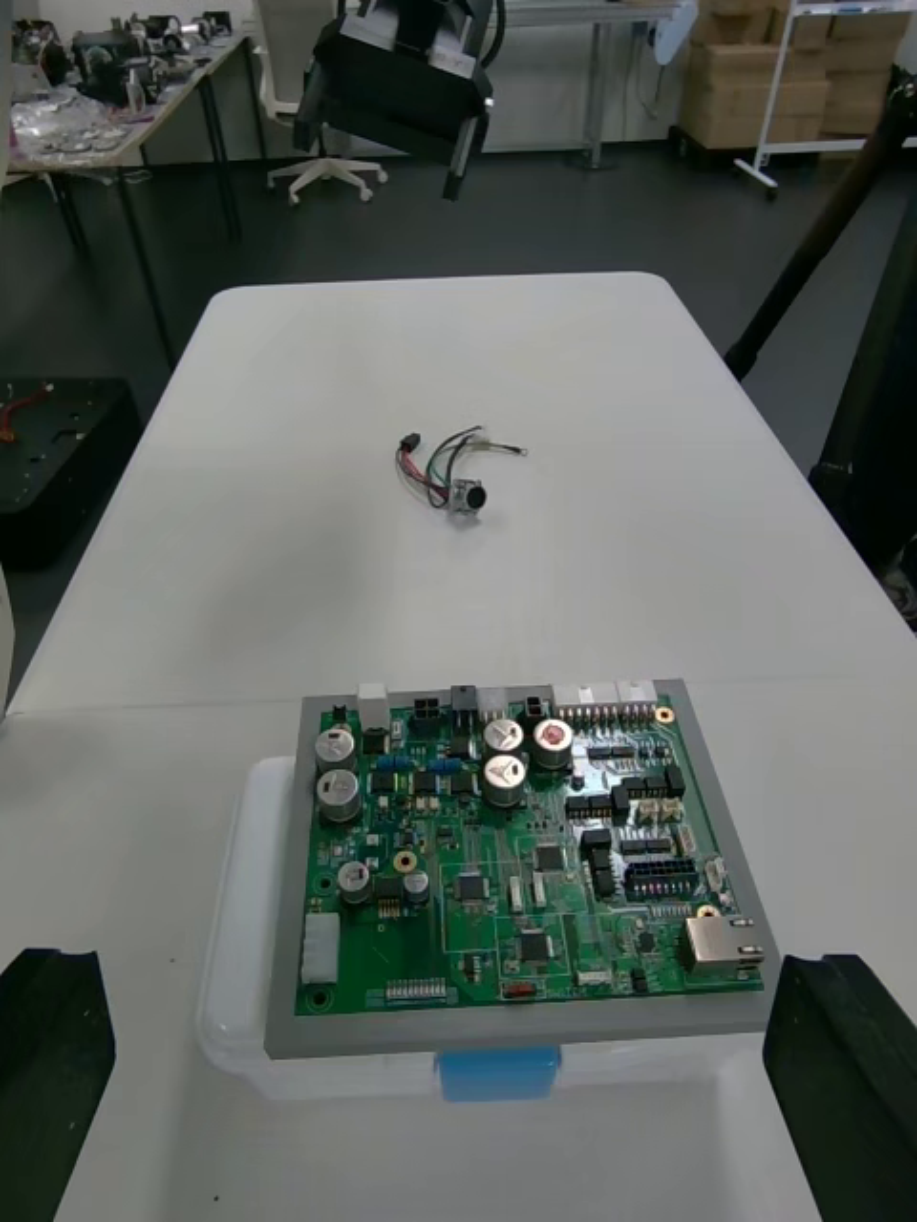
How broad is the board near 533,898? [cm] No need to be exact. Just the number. 17
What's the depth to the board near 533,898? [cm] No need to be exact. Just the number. 30
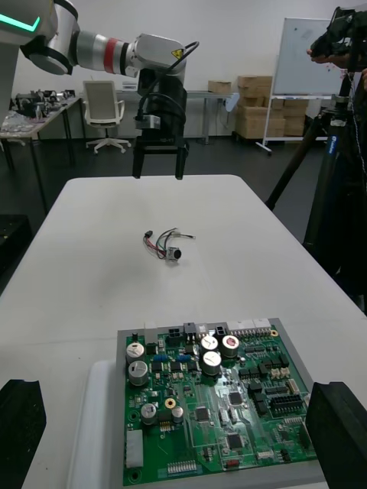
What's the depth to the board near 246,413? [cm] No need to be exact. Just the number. 26
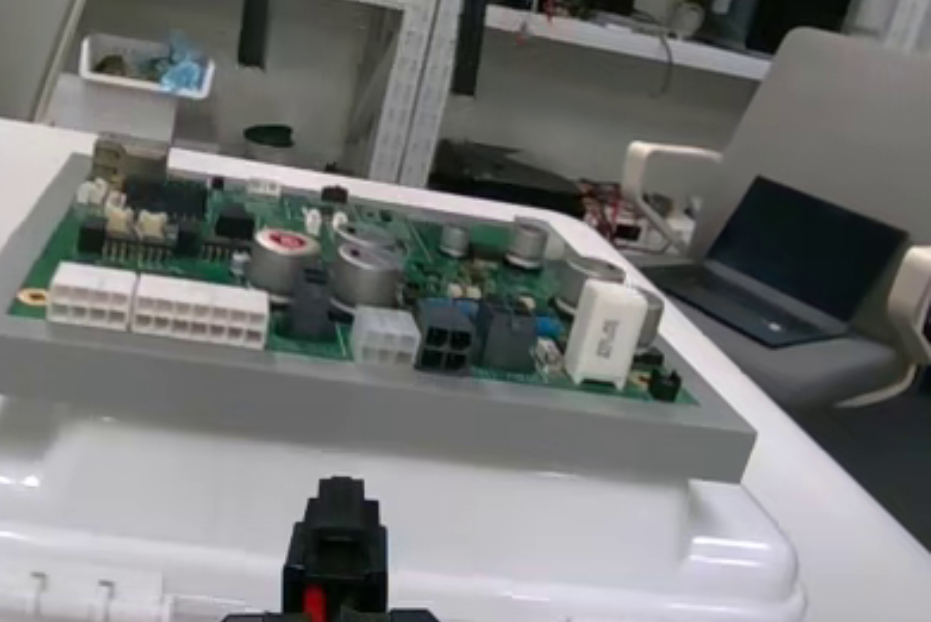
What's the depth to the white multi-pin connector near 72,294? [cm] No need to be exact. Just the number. 22
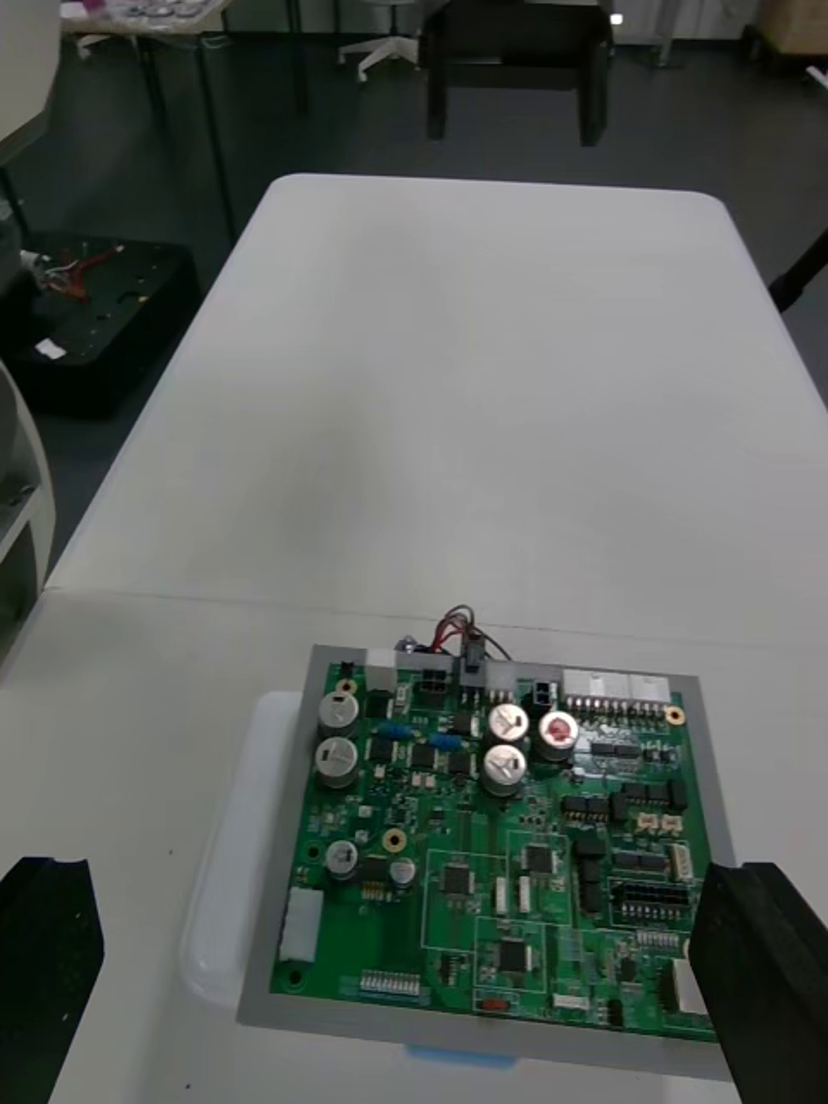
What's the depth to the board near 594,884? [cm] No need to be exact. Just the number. 27
